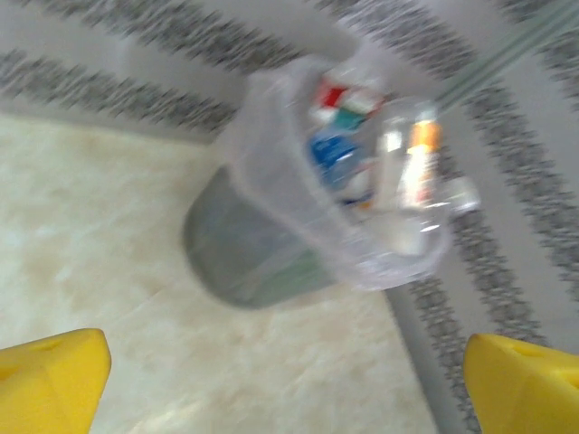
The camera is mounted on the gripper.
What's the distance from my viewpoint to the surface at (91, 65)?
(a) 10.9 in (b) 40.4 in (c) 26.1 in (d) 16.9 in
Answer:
(d) 16.9 in
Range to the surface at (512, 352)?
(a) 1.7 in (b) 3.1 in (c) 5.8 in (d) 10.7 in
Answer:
(b) 3.1 in
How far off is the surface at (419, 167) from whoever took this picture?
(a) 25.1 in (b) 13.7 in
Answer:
(b) 13.7 in
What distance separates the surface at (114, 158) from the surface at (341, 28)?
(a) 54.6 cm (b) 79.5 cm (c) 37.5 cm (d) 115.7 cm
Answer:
(c) 37.5 cm
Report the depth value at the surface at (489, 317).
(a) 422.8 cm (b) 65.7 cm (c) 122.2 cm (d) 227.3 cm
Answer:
(b) 65.7 cm
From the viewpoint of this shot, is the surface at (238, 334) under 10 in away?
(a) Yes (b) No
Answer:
(b) No
